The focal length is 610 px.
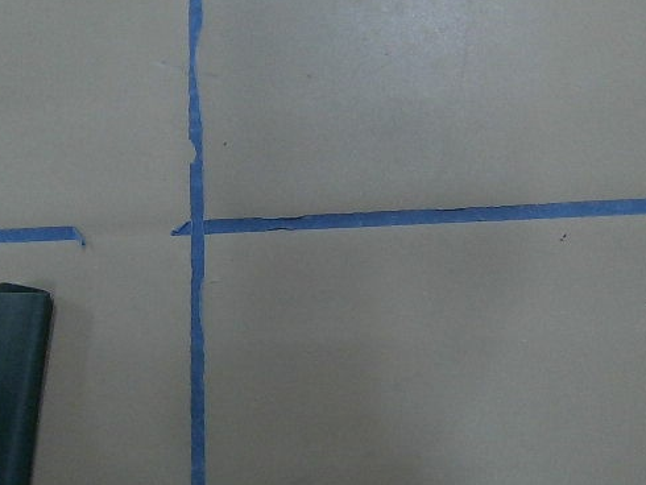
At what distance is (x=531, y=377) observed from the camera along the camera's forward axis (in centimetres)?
38.8

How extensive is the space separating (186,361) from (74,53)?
236 mm

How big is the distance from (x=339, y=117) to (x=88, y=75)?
184mm

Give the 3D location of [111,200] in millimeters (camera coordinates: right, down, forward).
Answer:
(-148, -29, 428)

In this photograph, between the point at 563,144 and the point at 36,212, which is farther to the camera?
the point at 36,212

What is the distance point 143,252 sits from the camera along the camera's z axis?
42.2 centimetres

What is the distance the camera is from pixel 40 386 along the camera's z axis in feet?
1.361

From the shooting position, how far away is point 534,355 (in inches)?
15.31

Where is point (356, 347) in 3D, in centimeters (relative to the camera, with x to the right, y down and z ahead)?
(2.2, 6.9, 40.1)

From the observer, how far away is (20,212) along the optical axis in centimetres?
43.4

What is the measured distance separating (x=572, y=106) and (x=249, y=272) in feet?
0.784

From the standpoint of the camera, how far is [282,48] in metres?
0.424

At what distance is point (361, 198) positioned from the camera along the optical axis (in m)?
0.409

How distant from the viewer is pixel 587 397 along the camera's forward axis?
38.3cm

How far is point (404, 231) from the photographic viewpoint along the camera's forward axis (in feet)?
1.325

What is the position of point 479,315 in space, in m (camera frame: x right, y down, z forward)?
(0.101, 0.047, 0.394)

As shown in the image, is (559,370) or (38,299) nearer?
(559,370)

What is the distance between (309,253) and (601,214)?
19.0cm

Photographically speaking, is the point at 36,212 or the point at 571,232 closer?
the point at 571,232

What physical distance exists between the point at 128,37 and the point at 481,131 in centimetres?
25.6

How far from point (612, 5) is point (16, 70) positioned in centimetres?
41.6
